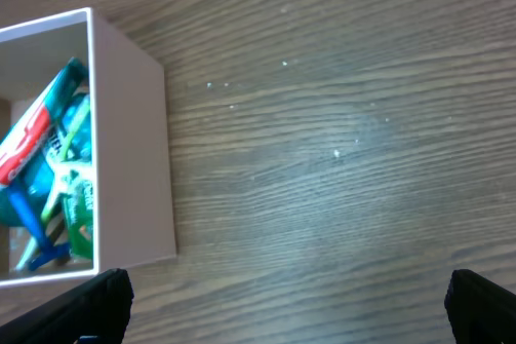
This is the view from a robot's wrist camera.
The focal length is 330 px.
Give the lateral move that would center the gripper on the toothpaste tube at [22, 143]. Use inches. Use a full sentence.
=> Relative to the jaws, the side-to-side position of the toothpaste tube at [22, 143] is 8.9 inches to the left.
How far does the arm still need to advance before the fingertips are even with the toothpaste tube at [22, 143]? Use inches. Use a full sentence.
=> The approach-axis offset between the TCP and the toothpaste tube at [22, 143] is 7.5 inches.
